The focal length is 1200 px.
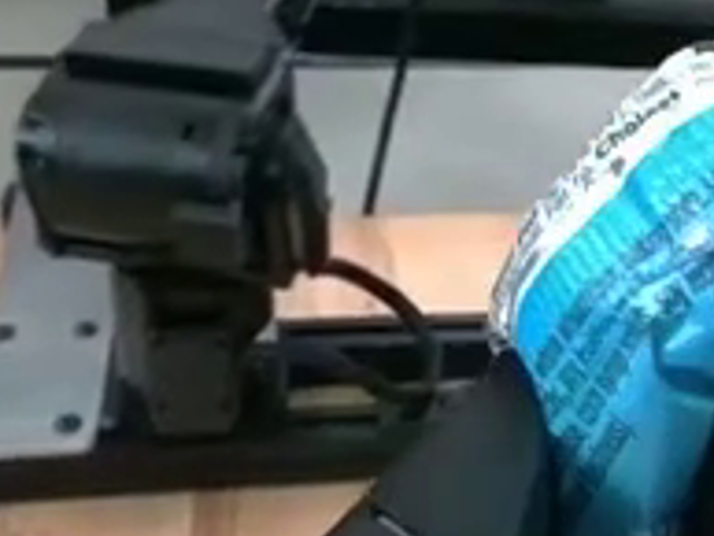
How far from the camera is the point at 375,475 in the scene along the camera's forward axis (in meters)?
0.44

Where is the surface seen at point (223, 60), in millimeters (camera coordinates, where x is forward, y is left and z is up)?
(369, 39, 63)

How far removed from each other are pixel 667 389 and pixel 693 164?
16 millimetres

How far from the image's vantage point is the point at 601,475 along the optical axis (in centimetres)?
8.6

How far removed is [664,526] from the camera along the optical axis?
87mm

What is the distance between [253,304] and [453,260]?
16.6 cm

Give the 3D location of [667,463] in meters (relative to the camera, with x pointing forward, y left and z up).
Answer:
(0.084, -0.022, -0.014)

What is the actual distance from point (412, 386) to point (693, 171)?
373mm

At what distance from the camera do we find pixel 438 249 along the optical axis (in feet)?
1.85

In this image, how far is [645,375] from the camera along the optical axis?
3.25 inches

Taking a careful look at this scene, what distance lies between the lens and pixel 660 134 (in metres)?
0.09

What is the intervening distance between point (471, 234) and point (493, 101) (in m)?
1.85

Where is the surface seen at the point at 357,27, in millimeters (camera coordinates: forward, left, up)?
(686, -2, 138)

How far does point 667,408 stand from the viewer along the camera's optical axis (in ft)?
0.27

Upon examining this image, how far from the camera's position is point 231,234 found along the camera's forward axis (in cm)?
36.5

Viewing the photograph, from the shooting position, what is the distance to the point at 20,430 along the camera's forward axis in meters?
0.43
